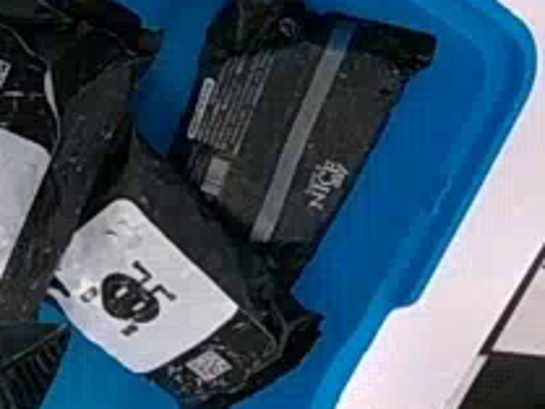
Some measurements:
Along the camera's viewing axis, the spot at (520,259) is 379 mm out.
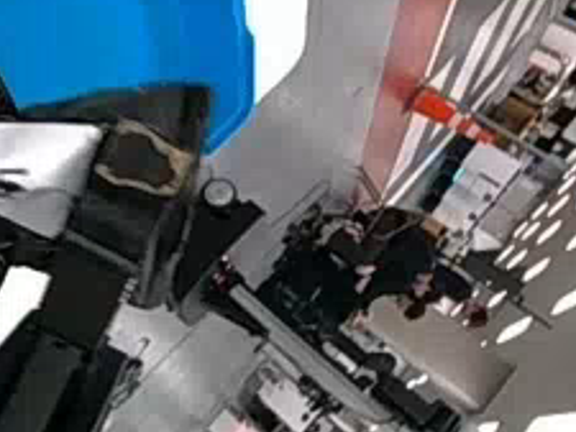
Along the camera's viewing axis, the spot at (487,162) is 8220 mm out.
